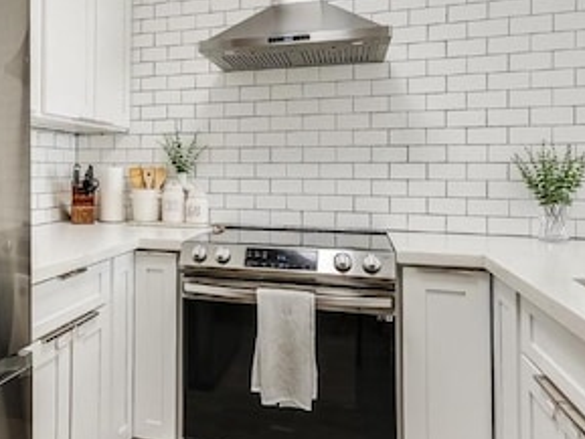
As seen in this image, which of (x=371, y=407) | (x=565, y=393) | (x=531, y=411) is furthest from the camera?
(x=371, y=407)

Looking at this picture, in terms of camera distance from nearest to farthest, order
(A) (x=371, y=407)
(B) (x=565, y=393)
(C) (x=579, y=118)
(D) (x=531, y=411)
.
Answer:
(B) (x=565, y=393), (D) (x=531, y=411), (A) (x=371, y=407), (C) (x=579, y=118)

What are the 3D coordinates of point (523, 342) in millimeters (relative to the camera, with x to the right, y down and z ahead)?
(613, 337, 1841)

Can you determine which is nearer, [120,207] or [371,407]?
[371,407]

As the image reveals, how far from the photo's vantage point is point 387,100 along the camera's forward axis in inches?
106

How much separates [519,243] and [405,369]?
673 mm

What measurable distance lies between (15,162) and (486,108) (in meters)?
2.12

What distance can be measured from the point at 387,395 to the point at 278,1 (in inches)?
68.0

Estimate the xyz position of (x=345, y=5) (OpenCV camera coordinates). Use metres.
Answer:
(0.22, -1.00, 2.69)

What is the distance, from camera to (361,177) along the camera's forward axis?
2744mm

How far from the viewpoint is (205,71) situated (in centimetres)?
279

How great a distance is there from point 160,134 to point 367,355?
4.83 ft

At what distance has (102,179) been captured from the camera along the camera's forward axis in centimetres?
274

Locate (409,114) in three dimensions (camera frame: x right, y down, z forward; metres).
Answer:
(0.49, -0.48, 2.70)

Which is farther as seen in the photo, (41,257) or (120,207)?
(120,207)

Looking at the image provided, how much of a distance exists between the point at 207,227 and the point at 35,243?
0.95m

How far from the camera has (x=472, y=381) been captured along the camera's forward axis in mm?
2157

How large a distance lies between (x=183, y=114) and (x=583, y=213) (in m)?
1.76

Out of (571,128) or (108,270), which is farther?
(571,128)

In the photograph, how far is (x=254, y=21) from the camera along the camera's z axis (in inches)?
97.1

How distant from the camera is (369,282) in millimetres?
2101

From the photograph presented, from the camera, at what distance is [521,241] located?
2.50 metres

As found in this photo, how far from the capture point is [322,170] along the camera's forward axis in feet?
9.08
